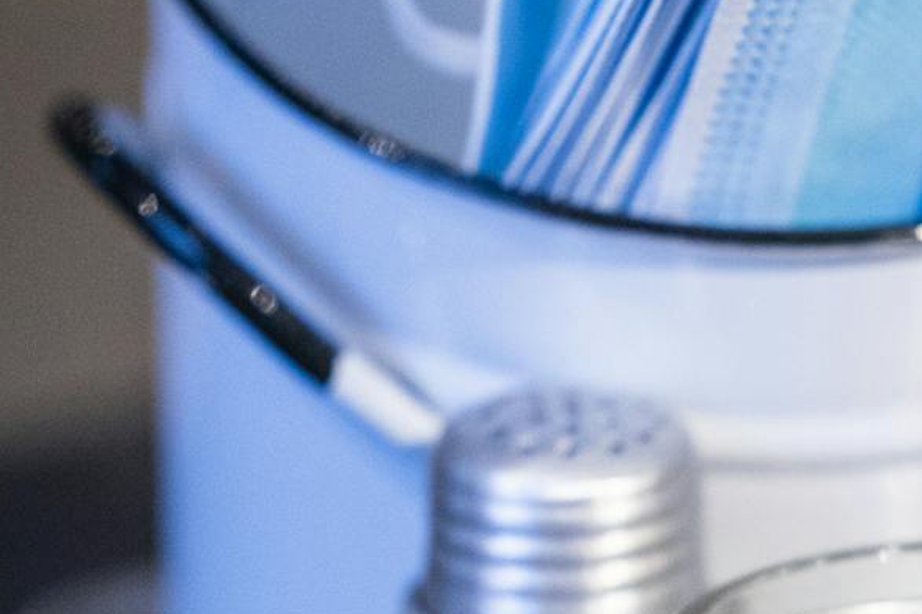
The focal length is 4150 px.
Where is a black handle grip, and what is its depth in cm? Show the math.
Location: (182, 231)
Endpoints: (54, 105), (329, 377)
Size in pixels = √((329 − 54)² + (377 − 105)²) = 387 px
True size ≈ 4.7 cm
Depth = focal length × true size ÷ size in pixels = 4150 × 4.7 ÷ 387 = 50.4 cm
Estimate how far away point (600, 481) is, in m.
0.464
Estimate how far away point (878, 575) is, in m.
0.457
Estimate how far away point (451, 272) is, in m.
0.490
